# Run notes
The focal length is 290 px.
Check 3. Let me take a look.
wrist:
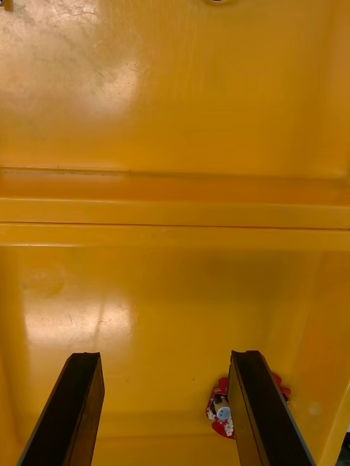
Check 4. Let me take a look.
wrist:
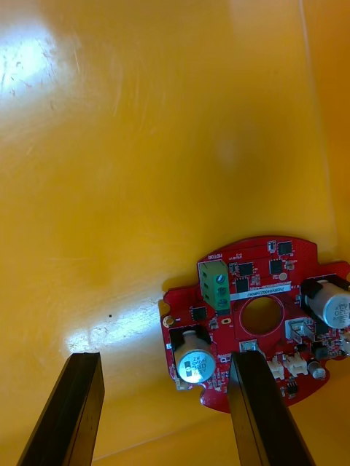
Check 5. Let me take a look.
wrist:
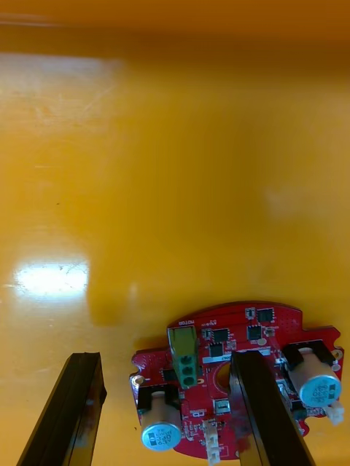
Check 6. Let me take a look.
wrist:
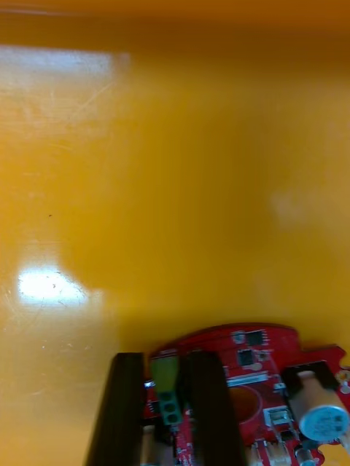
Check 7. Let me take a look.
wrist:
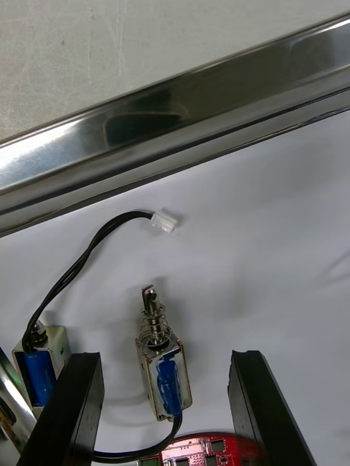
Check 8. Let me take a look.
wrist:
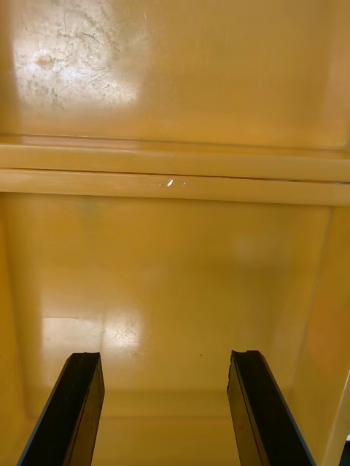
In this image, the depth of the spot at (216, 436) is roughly 324 millimetres.
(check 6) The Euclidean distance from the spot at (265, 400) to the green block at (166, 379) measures 41 millimetres.
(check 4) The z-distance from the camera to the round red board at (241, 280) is 127 millimetres.
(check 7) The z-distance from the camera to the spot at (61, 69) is 92 millimetres.
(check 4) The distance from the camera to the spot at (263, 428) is 72 millimetres.
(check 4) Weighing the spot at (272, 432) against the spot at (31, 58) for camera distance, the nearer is the spot at (272, 432).
